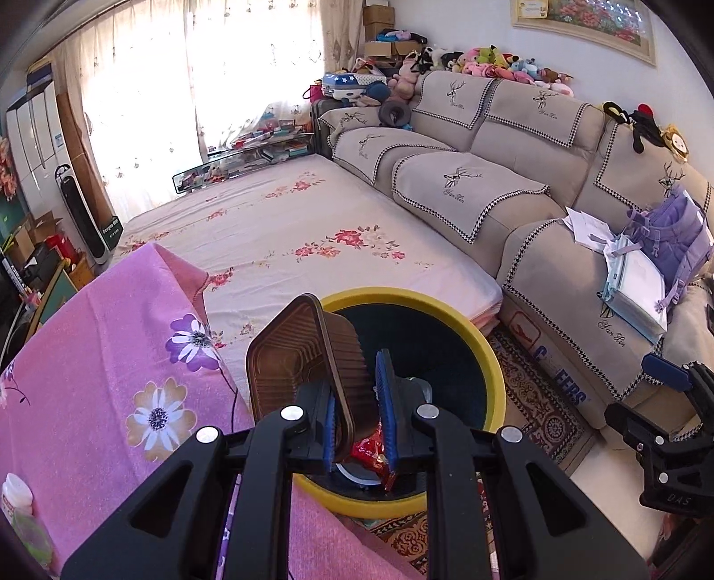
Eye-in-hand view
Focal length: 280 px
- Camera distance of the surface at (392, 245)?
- 115.5 cm.
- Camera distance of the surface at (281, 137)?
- 202.5 cm.
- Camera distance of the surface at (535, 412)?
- 77.8 cm.
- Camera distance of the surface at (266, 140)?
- 200.0 cm.
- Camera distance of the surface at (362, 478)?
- 27.4 cm.
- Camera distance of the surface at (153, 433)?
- 14.8 cm.
